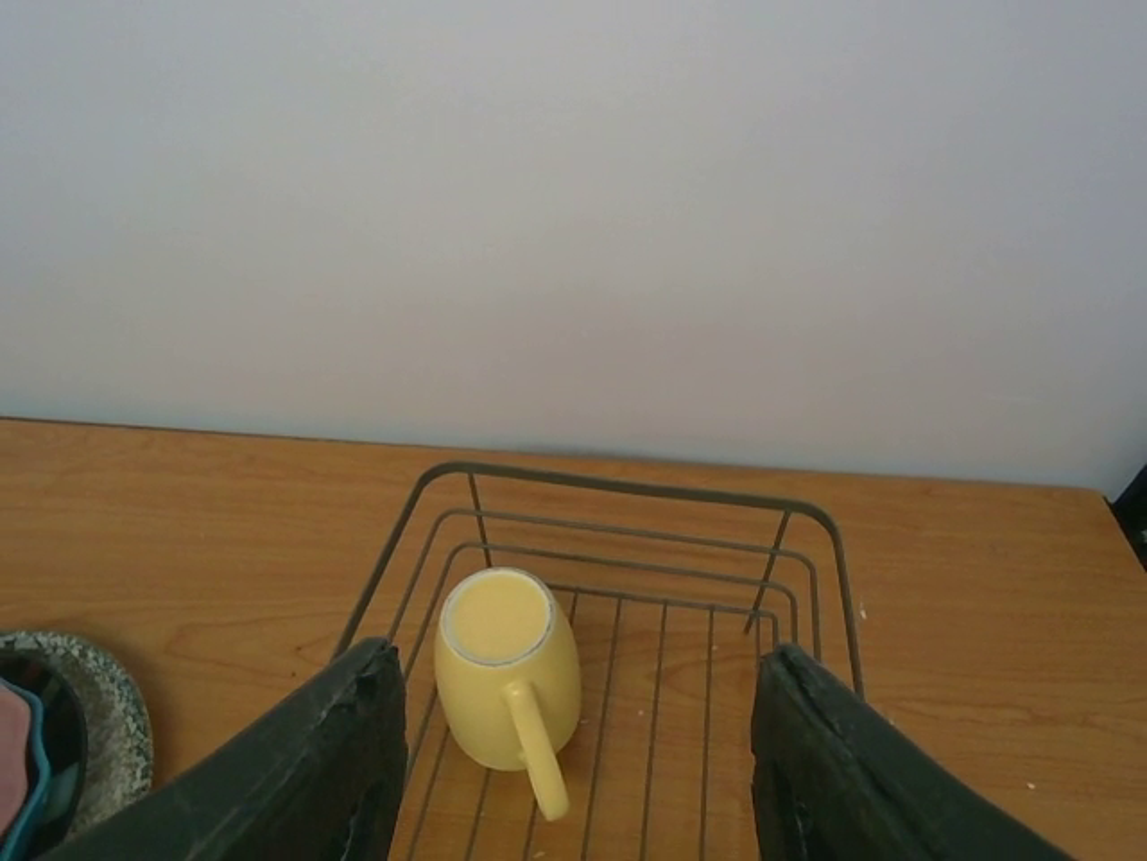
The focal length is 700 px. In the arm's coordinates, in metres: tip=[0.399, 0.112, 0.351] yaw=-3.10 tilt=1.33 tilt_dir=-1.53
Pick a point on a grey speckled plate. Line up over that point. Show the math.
Grey speckled plate: at (120, 754)
Where the gripper would land: below the image
Gap right in the image ≈ -0.271 m
Gap up in the image ≈ 0.125 m
Image right, in the arm's axes = (cos(yaw), sin(yaw)) = (cos(-3.10), sin(-3.10)) = (-0.999, -0.042)
Image up, in the arm's axes = (-sin(yaw), cos(yaw)) = (0.042, -0.999)
Move = gap right · image right + gap up · image up = -0.271 · (-0.999, -0.042) + 0.125 · (0.042, -0.999) = (0.276, -0.113) m
Goal = tip + move = (0.399, 0.112) + (0.276, -0.113) = (0.675, -0.001) m
Length of the move = √(0.276² + (-0.113)²) = 0.298 m
Lined up already (within 0.02 m)? 0.298 ≥ 0.02, so no
